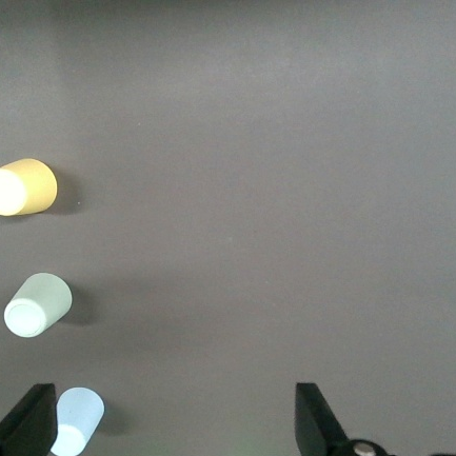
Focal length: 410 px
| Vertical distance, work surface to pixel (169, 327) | 0 mm |
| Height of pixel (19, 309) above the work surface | 92 mm |
